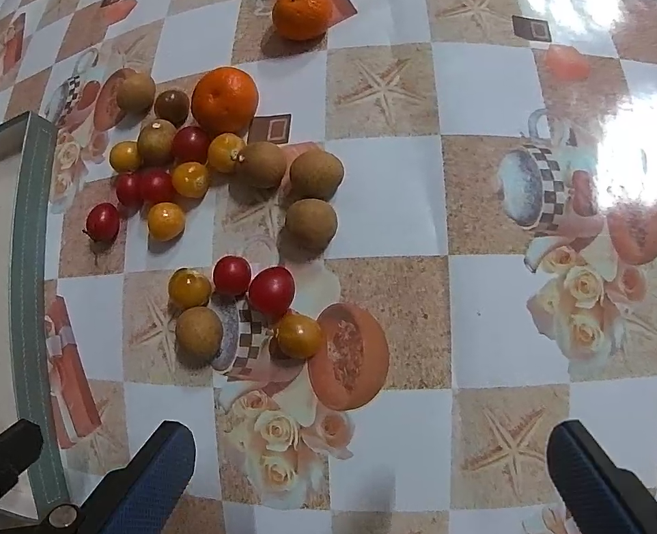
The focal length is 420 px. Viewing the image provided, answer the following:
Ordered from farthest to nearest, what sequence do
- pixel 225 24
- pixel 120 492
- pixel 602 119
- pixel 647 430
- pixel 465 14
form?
pixel 225 24, pixel 465 14, pixel 602 119, pixel 647 430, pixel 120 492

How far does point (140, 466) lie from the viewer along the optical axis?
0.082m

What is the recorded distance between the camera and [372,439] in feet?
0.644

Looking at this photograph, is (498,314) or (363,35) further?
(363,35)

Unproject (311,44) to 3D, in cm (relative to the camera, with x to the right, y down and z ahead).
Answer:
(-1.3, -13.9, 23.8)

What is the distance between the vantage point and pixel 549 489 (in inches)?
6.80

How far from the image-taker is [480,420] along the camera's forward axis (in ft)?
0.615

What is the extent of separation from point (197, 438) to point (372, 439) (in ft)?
0.322

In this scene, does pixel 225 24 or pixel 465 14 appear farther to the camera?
pixel 225 24

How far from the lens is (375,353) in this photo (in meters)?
0.203

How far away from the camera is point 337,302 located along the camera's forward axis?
0.690 feet

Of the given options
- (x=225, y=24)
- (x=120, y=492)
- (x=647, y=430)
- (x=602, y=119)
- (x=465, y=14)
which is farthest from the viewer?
(x=225, y=24)

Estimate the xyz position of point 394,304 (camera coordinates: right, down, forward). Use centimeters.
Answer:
(3.2, 1.8, 20.5)

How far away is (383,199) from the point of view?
0.701ft

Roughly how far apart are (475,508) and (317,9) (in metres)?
0.289

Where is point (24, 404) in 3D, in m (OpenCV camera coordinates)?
(-0.202, 0.082, 0.211)

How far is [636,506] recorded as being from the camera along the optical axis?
55 millimetres

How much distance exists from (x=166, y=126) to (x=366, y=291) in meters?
0.151

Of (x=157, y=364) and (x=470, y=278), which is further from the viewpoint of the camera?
(x=157, y=364)

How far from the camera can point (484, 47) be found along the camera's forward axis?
0.711ft

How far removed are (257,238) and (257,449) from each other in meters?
0.112

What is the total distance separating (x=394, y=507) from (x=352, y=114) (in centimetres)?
21.2

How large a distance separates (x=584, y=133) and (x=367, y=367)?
17.8 centimetres
